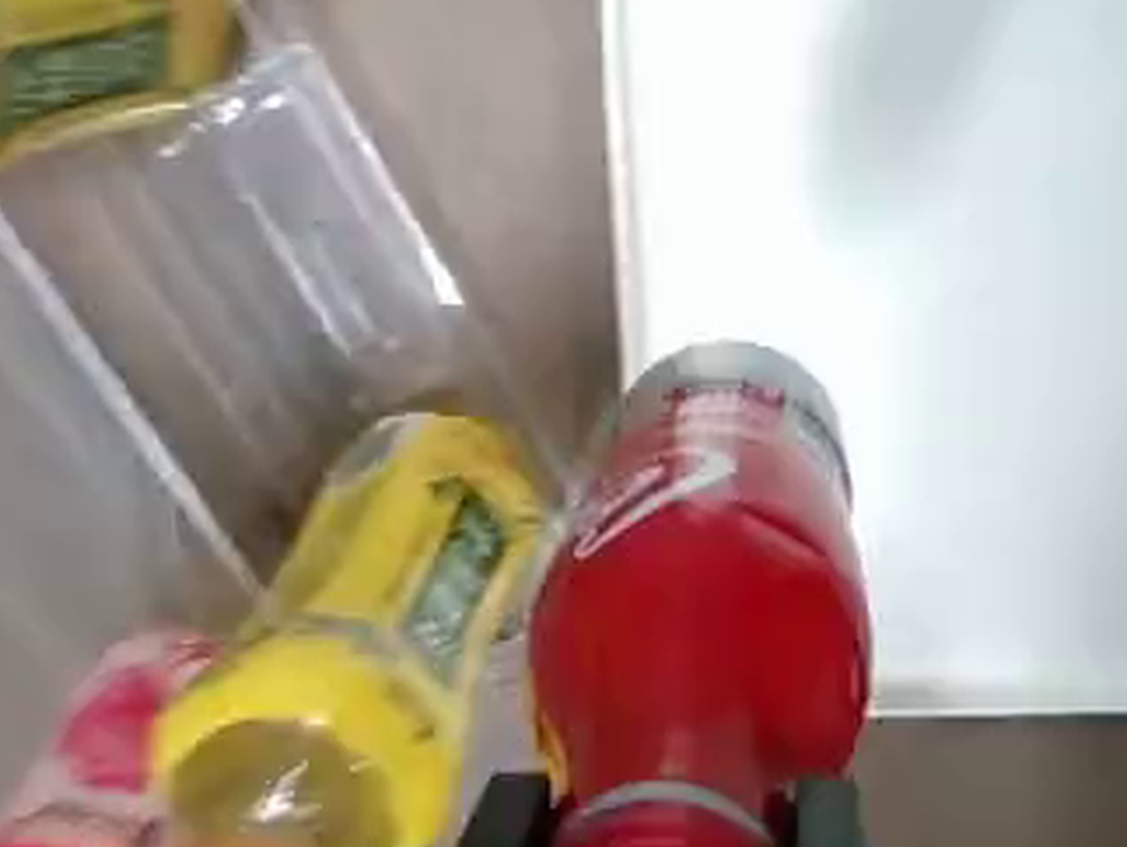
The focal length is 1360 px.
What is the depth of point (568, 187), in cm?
42.6
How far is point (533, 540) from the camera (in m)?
0.44
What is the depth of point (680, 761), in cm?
15.0
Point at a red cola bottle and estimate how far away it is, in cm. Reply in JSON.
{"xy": [712, 565], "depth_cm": 17.9}
